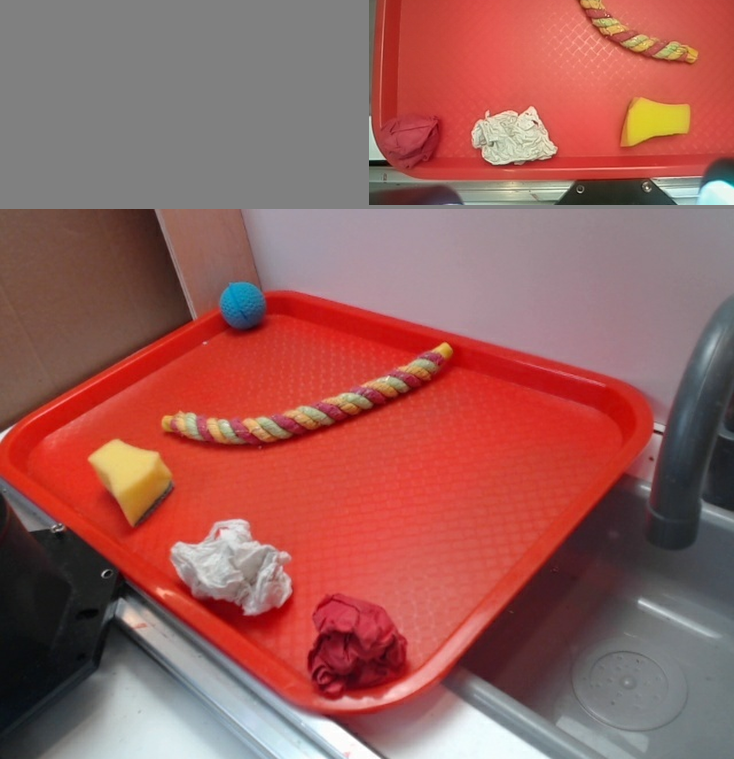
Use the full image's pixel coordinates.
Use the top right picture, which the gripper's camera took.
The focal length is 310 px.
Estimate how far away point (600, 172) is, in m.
0.27
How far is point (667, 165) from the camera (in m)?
0.27
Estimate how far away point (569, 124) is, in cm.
28.2
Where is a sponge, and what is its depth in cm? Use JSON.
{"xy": [655, 121], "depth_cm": 25.8}
